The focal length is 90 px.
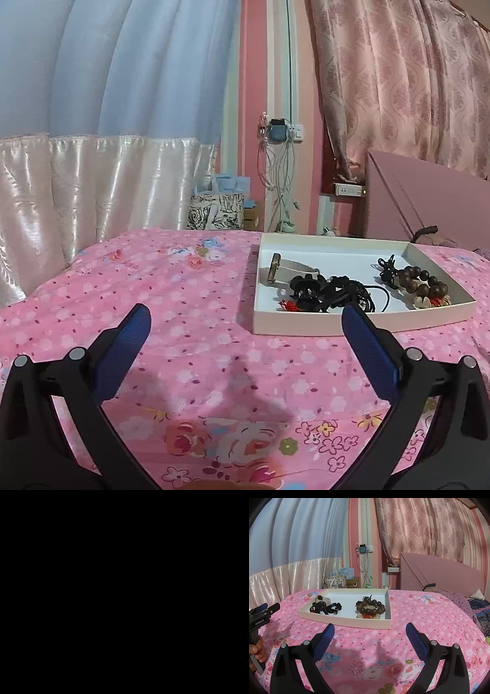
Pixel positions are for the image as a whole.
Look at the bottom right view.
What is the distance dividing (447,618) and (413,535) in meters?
1.089

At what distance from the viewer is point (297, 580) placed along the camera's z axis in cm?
55.4

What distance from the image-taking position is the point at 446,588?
3.038 feet

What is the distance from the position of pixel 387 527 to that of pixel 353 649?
1191mm

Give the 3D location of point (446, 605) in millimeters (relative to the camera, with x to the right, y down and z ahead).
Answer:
(348, 37, 309)

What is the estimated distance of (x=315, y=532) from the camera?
552 mm

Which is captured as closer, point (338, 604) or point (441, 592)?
point (338, 604)

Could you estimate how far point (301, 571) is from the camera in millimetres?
561

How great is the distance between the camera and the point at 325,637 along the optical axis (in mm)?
81

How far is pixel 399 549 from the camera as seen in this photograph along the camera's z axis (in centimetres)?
100.0

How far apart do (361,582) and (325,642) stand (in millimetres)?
1196

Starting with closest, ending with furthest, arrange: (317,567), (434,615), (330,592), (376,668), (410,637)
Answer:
(410,637) < (376,668) < (434,615) < (330,592) < (317,567)

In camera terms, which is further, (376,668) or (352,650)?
(352,650)

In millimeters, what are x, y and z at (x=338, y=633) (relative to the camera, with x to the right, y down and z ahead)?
(-82, 97, 220)

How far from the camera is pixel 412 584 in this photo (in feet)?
3.298

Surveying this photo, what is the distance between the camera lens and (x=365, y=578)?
3.997ft

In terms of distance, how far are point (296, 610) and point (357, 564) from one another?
995 millimetres
